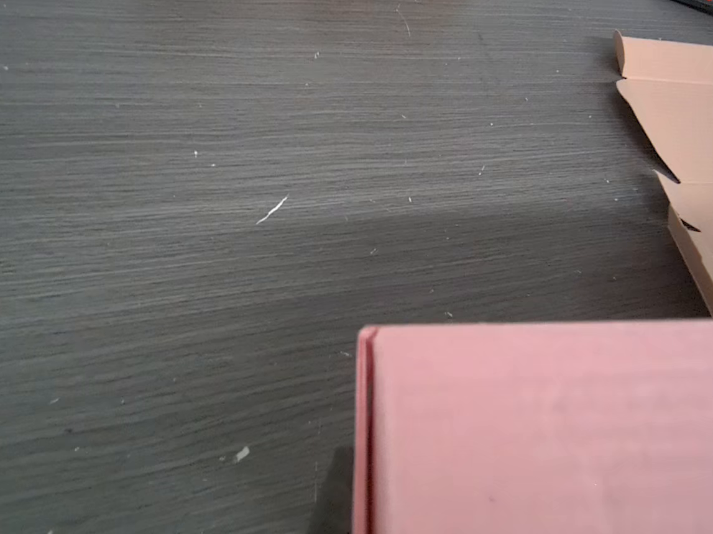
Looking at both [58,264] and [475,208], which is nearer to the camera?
[58,264]

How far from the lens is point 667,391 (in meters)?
0.07

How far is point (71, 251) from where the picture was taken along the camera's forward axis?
21.1 centimetres

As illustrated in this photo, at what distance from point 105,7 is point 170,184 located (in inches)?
5.62

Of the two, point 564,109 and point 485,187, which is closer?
point 485,187

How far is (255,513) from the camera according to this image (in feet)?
0.60

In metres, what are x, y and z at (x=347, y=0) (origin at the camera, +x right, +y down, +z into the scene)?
(-0.007, -0.199, 0.318)

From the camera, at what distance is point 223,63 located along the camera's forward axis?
27.3 cm

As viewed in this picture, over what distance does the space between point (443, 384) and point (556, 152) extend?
0.904ft

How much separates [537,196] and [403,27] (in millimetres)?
164

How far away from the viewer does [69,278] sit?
0.676 feet

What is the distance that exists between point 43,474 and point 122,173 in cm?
13.7

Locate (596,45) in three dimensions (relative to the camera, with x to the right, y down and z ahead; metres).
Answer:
(0.214, -0.184, 0.352)

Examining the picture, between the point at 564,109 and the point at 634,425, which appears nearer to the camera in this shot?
the point at 634,425

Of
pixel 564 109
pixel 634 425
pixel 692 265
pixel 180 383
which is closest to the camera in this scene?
pixel 634 425

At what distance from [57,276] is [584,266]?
0.29 meters

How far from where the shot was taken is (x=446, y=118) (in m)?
0.29

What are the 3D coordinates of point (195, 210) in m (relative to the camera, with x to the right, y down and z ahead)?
(-0.088, -0.030, 0.230)

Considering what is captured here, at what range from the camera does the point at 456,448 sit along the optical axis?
6.3 centimetres

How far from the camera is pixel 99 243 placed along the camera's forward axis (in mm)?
215

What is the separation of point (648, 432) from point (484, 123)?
0.862ft

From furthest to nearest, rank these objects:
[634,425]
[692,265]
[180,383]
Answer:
1. [692,265]
2. [180,383]
3. [634,425]

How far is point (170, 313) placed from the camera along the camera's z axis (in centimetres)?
20.8
